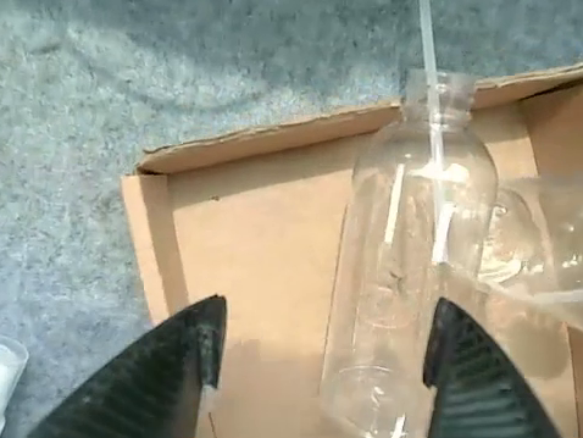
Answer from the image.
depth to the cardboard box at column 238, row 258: 19.9cm
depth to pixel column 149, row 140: 19.3cm
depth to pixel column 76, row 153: 19.0cm
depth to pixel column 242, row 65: 19.6cm
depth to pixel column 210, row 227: 19.7cm
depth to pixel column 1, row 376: 17.8cm
